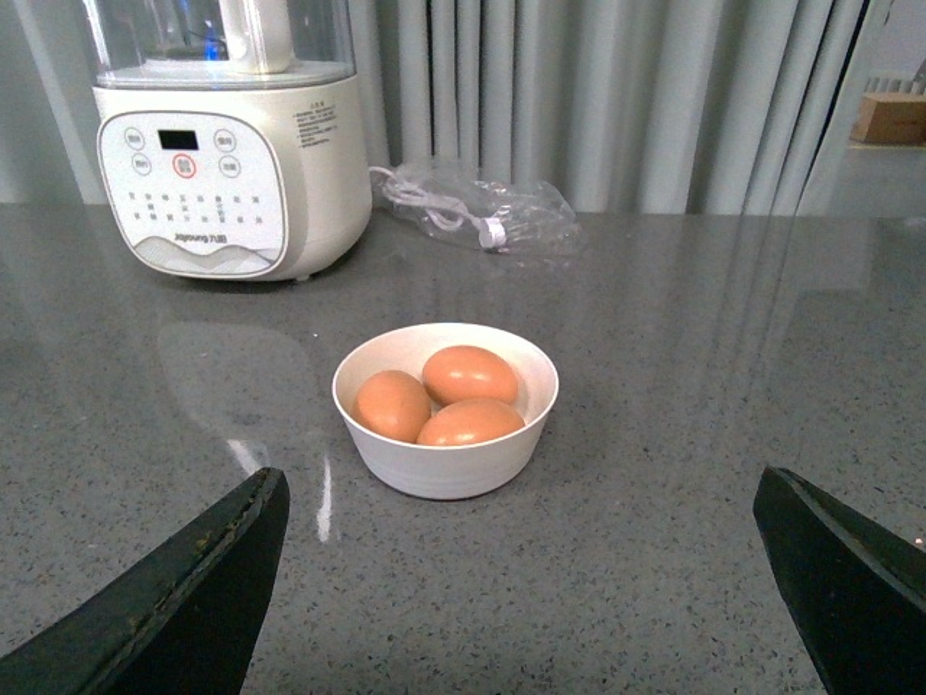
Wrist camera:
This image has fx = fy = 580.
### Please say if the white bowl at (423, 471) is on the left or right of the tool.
Left.

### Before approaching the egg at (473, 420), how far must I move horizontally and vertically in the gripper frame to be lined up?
It's 0.004 metres to the left and 0.096 metres down in the gripper's frame.

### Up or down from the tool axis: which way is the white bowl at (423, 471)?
Move the gripper down.

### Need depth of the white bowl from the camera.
It's roughly 0.271 metres from the lens.

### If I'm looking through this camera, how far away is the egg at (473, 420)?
That's 0.277 metres.

